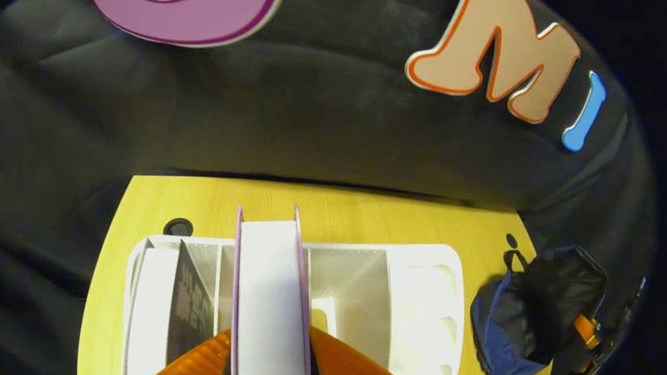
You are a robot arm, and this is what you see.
i need the depth for the white bookshelf at column 426, row 307
(1) 114.0 cm
(2) 53.4 cm
(3) 25.0 cm
(4) 11.7 cm
(3) 25.0 cm

The point at column 90, row 82 is how far from the camera?
(1) 11.8 cm
(2) 6.8 cm
(3) 20.2 cm
(3) 20.2 cm

I need to know: is the point at column 164, row 124 nearer the camera than the point at column 241, row 79 is?
(1) Yes
(2) No
(2) No

The white bookshelf at column 426, row 307 is how far from the point at column 422, row 225?
(1) 58.0 cm
(2) 32.6 cm
(3) 10.3 cm
(4) 18.3 cm
(2) 32.6 cm

Which lies at a shorter distance from the camera: the point at column 422, row 225 or the point at column 284, row 171?
(1) the point at column 422, row 225
(2) the point at column 284, row 171
(2) the point at column 284, row 171

